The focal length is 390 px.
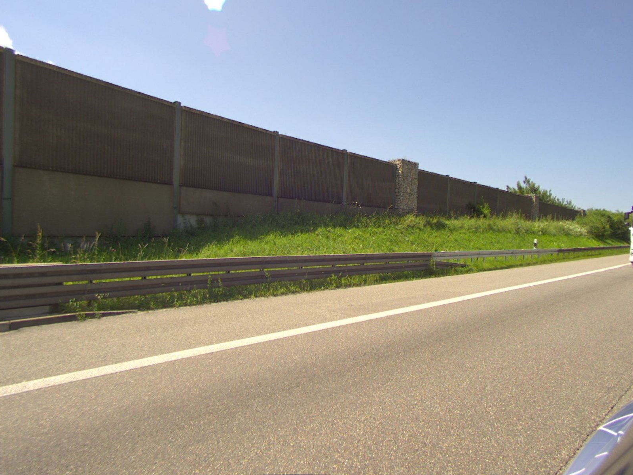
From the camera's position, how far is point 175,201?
45.1 ft

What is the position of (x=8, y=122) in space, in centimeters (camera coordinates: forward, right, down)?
(954, -781, -281)

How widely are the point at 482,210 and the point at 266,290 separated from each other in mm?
27167

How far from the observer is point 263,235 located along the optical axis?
1451cm

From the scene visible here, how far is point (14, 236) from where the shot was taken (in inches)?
383

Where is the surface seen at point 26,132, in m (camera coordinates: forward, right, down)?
(9.83, -7.55, -2.62)

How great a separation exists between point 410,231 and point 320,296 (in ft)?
46.1

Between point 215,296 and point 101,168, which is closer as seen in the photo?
point 215,296

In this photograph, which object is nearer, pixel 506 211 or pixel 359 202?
pixel 359 202

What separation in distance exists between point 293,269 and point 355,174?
12411 mm

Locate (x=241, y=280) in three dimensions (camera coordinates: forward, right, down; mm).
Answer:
(9295, -1796, 995)

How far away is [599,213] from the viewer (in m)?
58.7

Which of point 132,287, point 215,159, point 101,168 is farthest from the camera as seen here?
point 215,159

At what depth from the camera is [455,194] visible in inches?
1200

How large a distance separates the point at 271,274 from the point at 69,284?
4569mm

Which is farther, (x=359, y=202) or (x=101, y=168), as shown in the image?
(x=359, y=202)

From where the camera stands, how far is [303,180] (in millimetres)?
18759

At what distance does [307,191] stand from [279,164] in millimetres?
2135

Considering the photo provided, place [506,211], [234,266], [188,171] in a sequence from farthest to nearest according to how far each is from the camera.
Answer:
[506,211]
[188,171]
[234,266]

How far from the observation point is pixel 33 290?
6425 mm

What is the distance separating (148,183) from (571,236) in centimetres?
4371

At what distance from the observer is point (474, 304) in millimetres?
8728

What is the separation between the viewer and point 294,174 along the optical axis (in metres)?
18.3
